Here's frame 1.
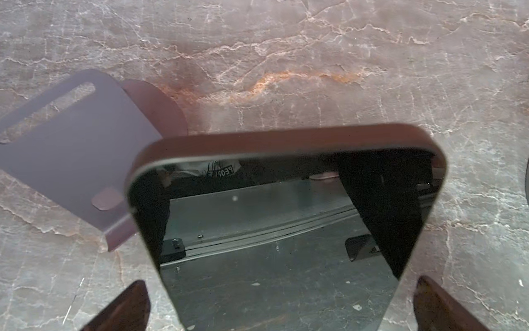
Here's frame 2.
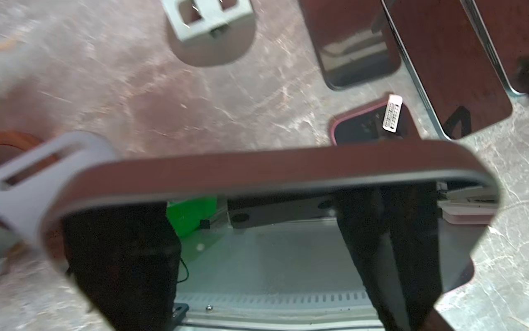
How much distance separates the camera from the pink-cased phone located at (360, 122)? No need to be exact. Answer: Its depth is about 23 centimetres.
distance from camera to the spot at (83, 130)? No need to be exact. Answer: 25 centimetres or so.
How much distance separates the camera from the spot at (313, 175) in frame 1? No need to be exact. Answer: 6 centimetres, roughly.
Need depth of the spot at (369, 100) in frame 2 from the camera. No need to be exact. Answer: That's 24 centimetres.
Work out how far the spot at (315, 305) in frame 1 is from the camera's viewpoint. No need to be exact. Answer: It's 10 centimetres away.
